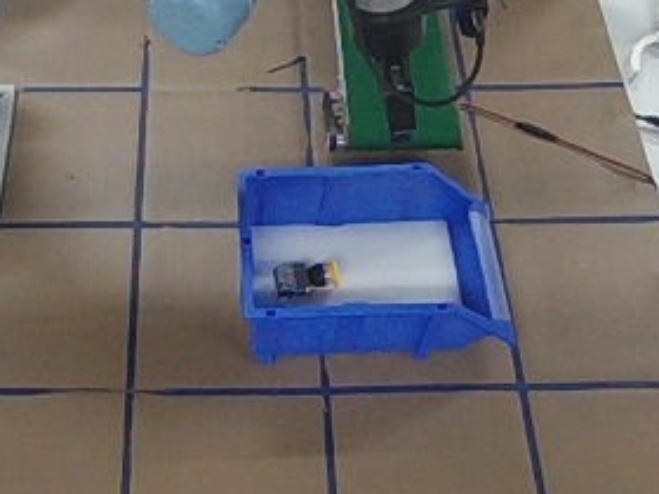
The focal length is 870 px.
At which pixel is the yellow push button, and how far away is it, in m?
(290, 278), 1.073 m
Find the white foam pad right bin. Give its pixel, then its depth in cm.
(382, 264), 109.8 cm
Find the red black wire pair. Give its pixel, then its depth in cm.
(516, 123), 126.3 cm
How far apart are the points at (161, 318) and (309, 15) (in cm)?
57.3
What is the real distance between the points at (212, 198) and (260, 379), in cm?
27.4
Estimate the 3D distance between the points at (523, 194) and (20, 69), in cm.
75.7
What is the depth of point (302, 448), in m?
1.03
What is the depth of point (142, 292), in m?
1.13
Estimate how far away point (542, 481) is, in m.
1.00
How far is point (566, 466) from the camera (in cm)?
100.6
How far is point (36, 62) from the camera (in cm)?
132.6
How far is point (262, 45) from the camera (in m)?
1.34
